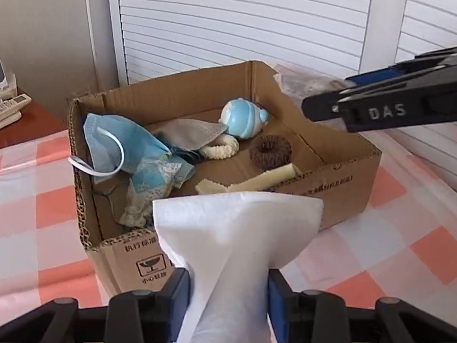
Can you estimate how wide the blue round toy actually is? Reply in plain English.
The span of the blue round toy from edge to edge is 1.9 inches.
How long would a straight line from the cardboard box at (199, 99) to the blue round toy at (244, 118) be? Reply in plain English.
A string stretched from the cardboard box at (199, 99) to the blue round toy at (244, 118) would measure 4.1 inches.
